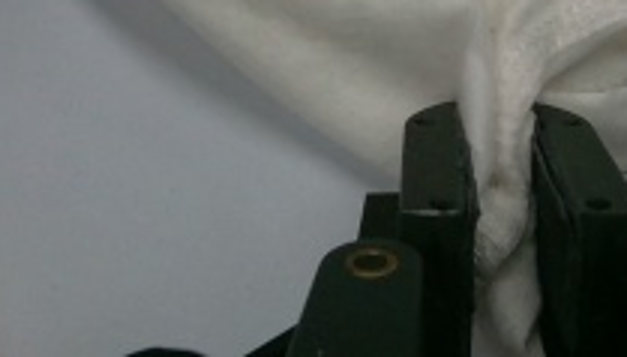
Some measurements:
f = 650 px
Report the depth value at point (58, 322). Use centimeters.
11.8 centimeters.

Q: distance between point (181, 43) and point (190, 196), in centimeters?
3.5 centimeters.

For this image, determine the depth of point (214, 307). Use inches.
4.4 inches.

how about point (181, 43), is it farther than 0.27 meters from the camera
No.

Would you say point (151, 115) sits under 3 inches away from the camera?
No.

